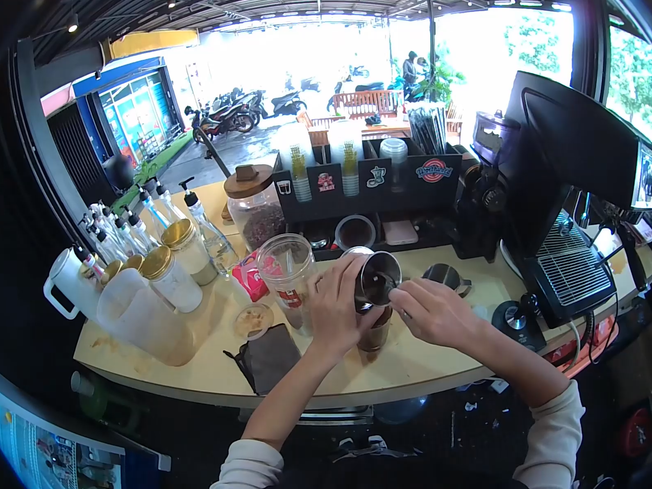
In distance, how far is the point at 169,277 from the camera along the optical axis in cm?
47.5

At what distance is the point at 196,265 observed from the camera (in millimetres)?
577

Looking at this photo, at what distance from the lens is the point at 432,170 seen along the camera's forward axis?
1.600 feet

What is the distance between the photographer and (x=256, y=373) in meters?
0.435

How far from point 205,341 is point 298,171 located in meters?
0.435

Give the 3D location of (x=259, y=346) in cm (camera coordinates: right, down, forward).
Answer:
(-14.0, 21.0, 47.9)

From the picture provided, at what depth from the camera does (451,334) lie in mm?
234

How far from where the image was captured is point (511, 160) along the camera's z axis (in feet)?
1.325

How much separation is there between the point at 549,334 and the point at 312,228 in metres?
0.657

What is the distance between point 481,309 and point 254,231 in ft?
1.903

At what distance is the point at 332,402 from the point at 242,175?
0.794 m

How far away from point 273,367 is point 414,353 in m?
0.278

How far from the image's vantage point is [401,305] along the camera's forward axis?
0.250m

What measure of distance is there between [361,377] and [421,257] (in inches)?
12.71

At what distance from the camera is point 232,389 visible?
0.420 metres

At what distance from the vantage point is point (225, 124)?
18.234ft

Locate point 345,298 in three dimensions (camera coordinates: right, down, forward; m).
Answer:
(0.023, 0.066, 0.300)

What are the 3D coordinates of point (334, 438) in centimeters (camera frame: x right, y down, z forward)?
(3.3, 103.5, 105.5)
